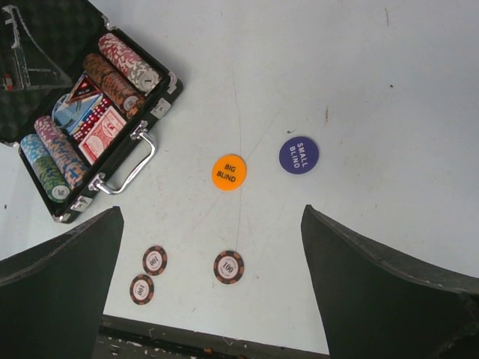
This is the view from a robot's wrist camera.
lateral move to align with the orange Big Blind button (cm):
right: 2.4
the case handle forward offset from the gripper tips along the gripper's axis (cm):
22.4
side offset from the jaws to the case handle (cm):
left: 17.6
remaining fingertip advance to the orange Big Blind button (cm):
20.2
